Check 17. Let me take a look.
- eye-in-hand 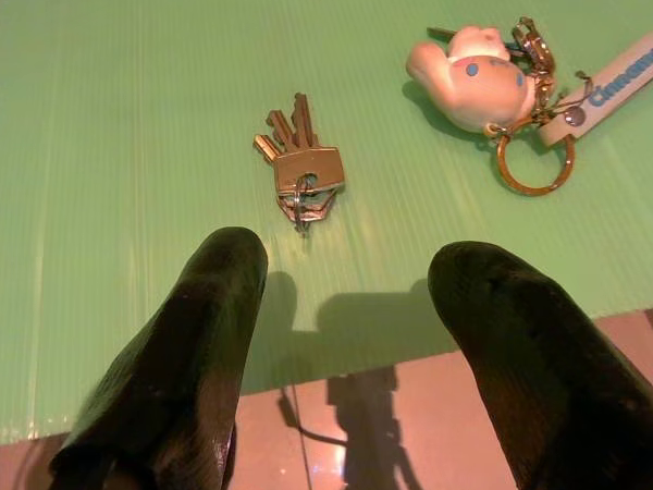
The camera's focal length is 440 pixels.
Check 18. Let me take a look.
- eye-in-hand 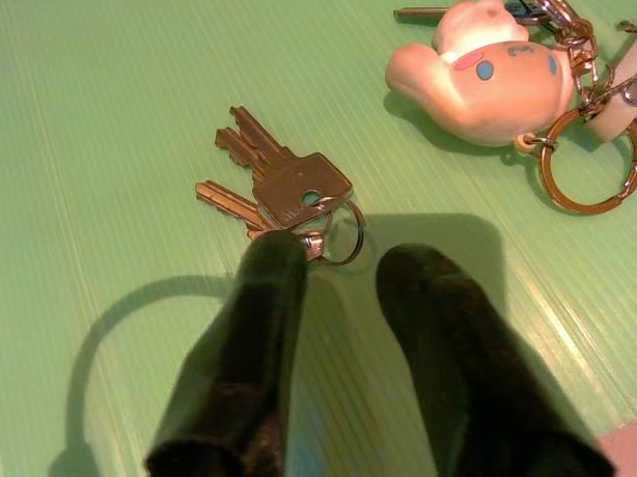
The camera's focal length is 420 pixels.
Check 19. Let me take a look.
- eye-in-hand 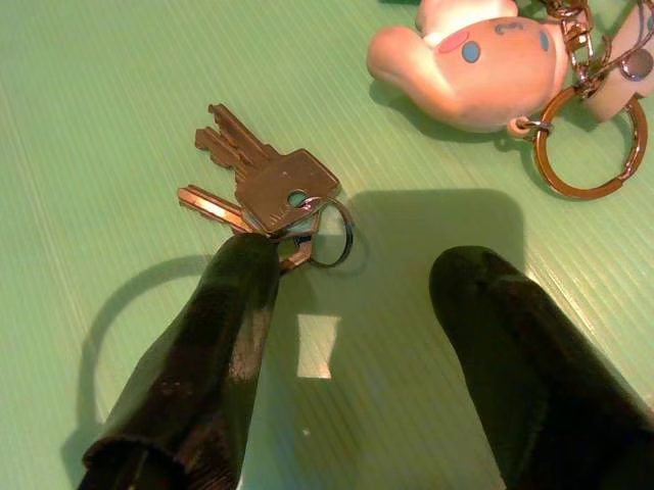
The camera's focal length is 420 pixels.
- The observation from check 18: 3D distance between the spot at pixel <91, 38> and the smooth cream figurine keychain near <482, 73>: 15.4 cm
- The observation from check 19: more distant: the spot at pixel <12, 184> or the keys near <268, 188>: the spot at pixel <12, 184>
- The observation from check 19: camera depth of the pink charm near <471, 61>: 9.8 cm
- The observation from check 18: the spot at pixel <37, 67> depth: 17.1 cm
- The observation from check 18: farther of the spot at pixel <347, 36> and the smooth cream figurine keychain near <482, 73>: the spot at pixel <347, 36>
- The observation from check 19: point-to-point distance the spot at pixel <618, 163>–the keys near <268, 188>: 9.9 cm
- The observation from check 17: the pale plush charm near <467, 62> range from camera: 16.4 cm
